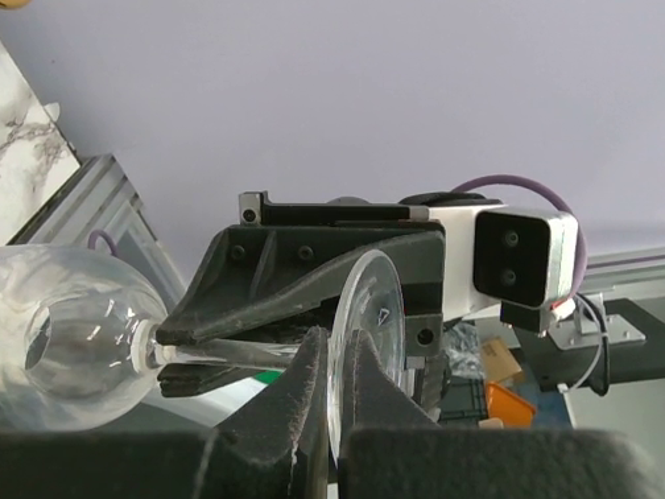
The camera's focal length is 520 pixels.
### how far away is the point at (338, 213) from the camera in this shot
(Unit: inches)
Roughly 9.8 in

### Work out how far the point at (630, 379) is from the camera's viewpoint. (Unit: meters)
Roughly 0.588 m

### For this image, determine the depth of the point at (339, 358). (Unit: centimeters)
Roughly 11.6 cm

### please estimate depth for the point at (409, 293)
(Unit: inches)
Roughly 9.0 in

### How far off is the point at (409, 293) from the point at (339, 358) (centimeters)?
Roughly 11.7 cm

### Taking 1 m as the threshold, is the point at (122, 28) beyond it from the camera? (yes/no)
No

